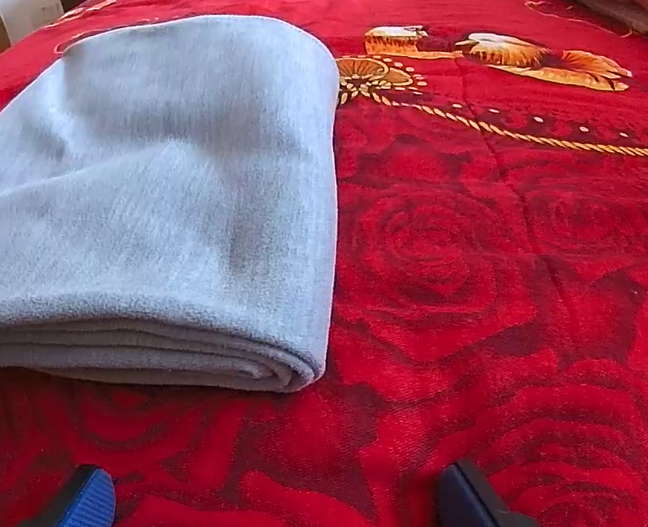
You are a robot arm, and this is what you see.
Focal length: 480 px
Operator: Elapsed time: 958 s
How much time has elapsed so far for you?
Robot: So far, 958 seconds have elapsed.
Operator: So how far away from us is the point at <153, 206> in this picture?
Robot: About 140 millimetres.
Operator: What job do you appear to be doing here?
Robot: Probably folding or handling cloth.
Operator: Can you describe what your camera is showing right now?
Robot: A folded piece of pale grey fabric lies on the left side of a bright red cover with a rose pattern. Golden and orange decorations, including a rope-like line, are printed on the cover toward the top right. The two tips of my gripper show at the bottom edge of the view.
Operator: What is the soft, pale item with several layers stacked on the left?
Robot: It is a folded piece of light grey cloth.
